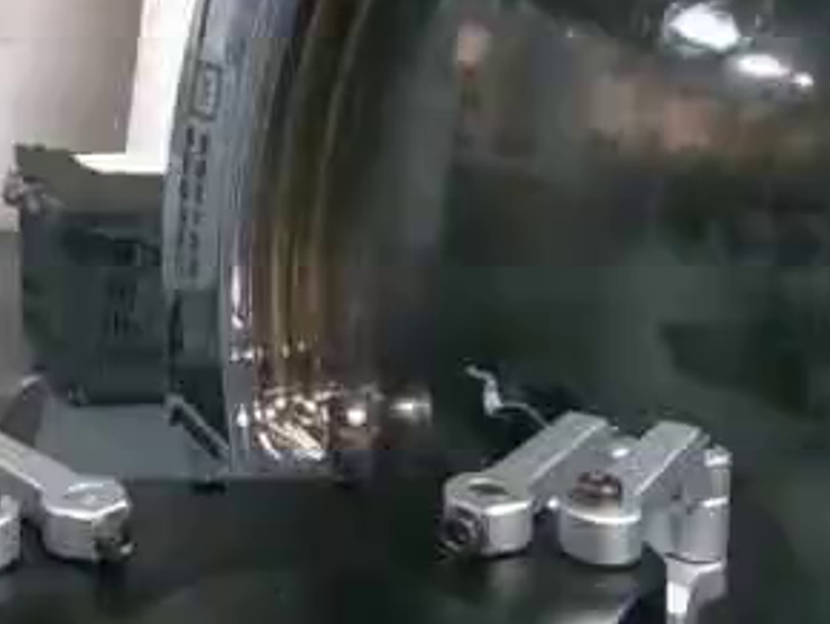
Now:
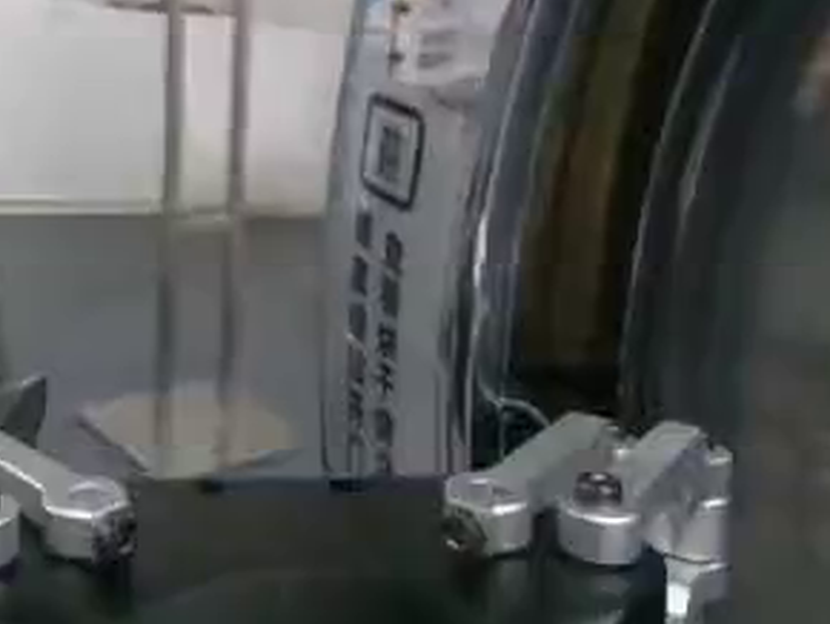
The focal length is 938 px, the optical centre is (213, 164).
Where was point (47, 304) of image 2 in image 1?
out of view
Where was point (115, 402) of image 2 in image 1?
out of view
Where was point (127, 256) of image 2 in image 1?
out of view
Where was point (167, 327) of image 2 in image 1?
out of view
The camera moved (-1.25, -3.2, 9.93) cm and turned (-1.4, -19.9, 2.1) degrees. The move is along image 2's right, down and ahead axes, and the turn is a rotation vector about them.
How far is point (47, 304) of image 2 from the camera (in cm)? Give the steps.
Match in image 1: out of view, so can't triangulate
Depth by eye ≈ 210.9 cm
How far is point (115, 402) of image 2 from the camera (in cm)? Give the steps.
Match in image 1: out of view, so can't triangulate
Depth by eye ≈ 150.6 cm
